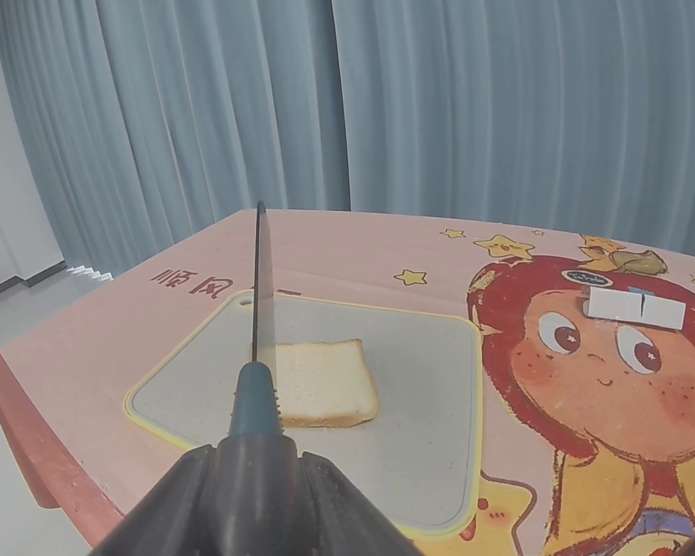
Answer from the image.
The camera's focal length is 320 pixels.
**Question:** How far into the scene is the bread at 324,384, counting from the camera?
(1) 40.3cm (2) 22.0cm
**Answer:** 2

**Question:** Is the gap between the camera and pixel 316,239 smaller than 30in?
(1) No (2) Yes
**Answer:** 2

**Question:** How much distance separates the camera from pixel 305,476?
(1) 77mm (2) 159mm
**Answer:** 1

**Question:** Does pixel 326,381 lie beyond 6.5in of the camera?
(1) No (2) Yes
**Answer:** 2

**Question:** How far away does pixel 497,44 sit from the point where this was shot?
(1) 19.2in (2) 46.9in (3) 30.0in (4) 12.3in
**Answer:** 3

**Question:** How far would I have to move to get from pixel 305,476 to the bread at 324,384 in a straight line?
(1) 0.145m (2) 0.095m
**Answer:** 1

